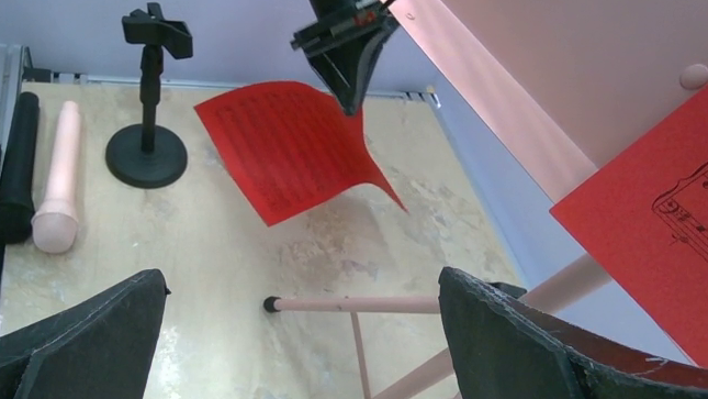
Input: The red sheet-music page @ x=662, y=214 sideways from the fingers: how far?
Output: From here, 0.127 meters to the right.
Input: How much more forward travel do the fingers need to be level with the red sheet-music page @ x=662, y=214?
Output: 0.031 meters.
